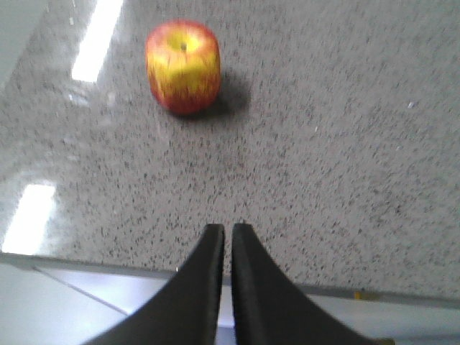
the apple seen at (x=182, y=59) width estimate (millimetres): 59
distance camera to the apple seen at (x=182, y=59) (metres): 0.279
